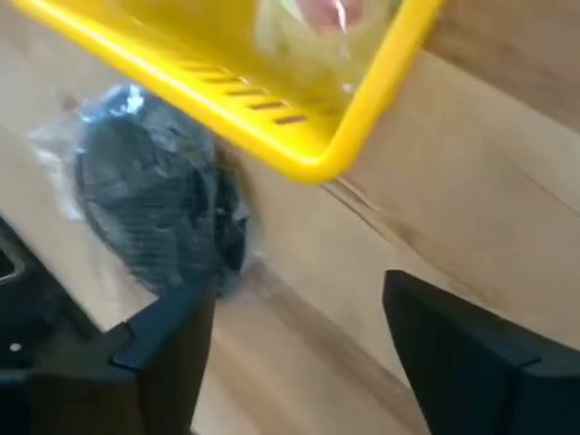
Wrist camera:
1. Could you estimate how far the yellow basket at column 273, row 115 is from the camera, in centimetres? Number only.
8.8
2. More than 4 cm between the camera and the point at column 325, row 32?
Yes
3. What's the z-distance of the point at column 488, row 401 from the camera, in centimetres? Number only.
6.6
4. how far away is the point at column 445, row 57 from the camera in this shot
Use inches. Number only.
4.3
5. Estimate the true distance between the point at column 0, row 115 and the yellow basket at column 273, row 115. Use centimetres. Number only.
20.1
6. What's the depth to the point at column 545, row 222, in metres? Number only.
0.107
